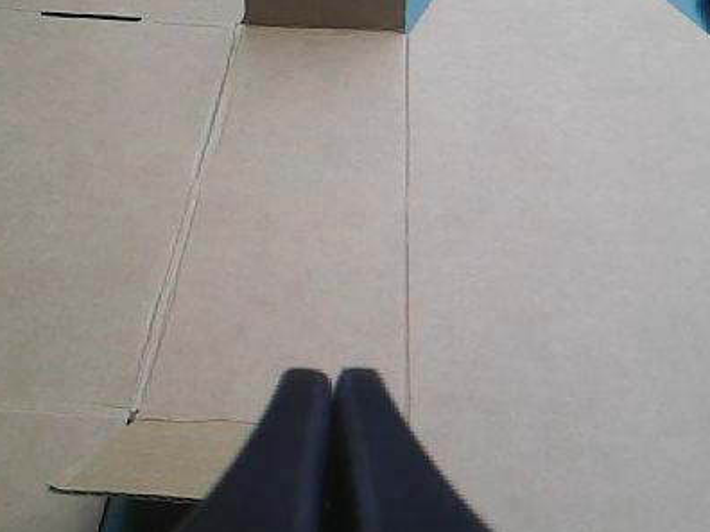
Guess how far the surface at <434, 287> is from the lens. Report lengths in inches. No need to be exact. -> 15 inches
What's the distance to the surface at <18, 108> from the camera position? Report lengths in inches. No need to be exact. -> 17 inches
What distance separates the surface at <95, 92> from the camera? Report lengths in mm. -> 457 millimetres
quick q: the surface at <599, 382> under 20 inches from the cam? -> Yes
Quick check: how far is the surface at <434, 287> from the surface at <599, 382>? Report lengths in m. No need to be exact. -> 0.08 metres
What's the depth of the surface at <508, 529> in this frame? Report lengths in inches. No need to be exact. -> 12 inches
